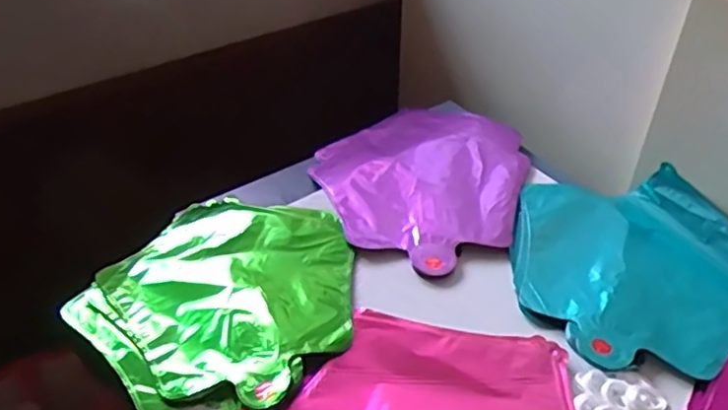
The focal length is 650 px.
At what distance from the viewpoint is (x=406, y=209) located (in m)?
0.683

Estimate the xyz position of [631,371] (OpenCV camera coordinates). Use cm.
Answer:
(21.6, 13.4, 53.0)

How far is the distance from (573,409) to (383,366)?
0.492 ft

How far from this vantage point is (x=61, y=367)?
3.445 feet

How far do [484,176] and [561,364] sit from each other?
26.1 centimetres

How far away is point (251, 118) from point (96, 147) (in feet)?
1.038

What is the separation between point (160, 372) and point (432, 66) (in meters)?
0.834

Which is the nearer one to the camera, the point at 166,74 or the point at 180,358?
the point at 180,358

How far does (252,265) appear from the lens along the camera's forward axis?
628 mm

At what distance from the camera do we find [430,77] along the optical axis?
1211 mm

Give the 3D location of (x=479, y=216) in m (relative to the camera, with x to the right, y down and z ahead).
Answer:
(0.119, 0.012, 0.672)

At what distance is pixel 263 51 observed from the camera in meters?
1.193

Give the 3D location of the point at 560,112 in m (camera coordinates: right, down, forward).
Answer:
(0.379, -0.178, 1.269)

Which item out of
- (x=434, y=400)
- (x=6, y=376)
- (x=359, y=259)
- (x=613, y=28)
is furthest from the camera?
(x=613, y=28)

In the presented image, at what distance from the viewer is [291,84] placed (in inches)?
50.73

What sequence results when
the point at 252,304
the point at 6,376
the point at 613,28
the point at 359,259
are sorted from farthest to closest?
the point at 613,28, the point at 6,376, the point at 359,259, the point at 252,304

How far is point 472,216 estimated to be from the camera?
2.212 ft

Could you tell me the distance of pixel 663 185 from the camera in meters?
0.691

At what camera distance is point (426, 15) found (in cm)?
114.6

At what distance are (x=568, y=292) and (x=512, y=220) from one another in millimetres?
107

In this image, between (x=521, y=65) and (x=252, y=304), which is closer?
(x=252, y=304)

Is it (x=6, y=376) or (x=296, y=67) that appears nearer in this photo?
(x=6, y=376)

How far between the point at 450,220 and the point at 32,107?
68.4 cm
